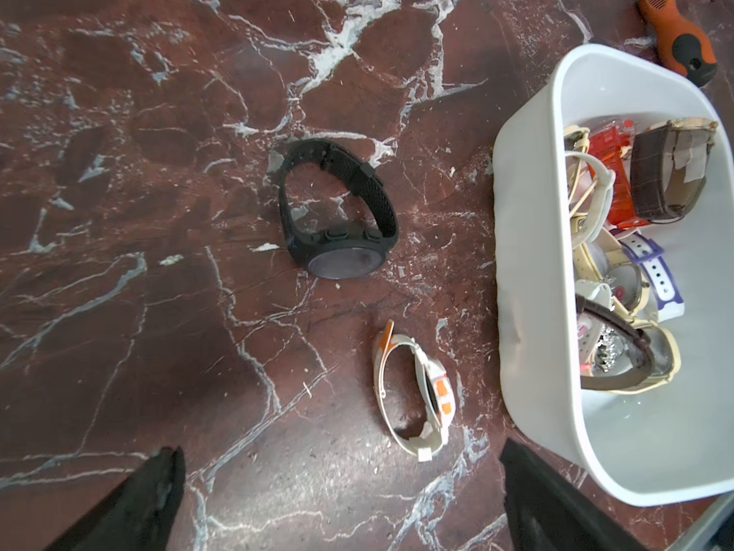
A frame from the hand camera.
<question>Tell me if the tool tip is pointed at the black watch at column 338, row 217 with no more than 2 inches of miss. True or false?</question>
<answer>true</answer>
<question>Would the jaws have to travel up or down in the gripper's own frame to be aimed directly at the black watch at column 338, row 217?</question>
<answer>up</answer>
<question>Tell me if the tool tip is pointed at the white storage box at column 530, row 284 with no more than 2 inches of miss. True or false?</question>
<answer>false</answer>
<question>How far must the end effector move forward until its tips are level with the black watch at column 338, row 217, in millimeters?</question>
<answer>137 millimeters</answer>
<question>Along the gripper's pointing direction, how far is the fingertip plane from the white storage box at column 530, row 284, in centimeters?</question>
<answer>11.0 centimeters</answer>
